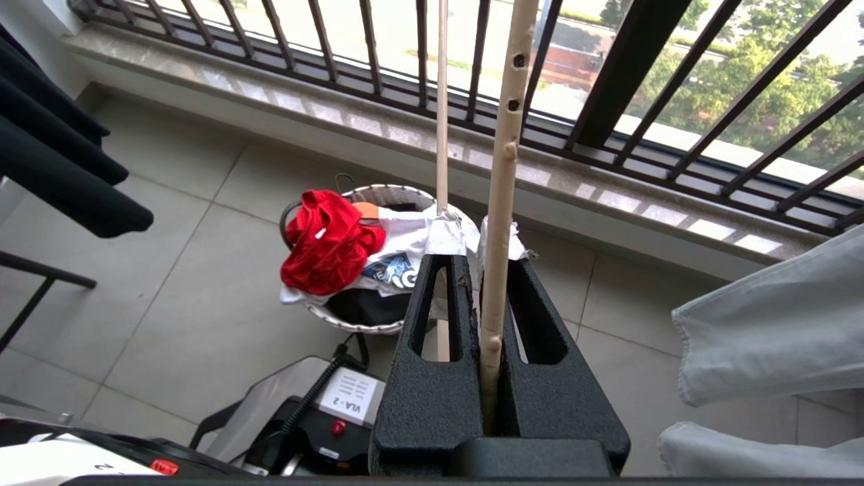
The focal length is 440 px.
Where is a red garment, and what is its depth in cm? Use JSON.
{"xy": [322, 267], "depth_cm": 88.7}
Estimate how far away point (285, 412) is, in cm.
93.9
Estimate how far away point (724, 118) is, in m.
0.855
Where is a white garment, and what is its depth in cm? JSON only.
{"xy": [772, 329], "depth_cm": 64.3}
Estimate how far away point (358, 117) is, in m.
1.181
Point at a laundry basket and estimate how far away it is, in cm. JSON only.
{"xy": [385, 194], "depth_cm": 105.8}
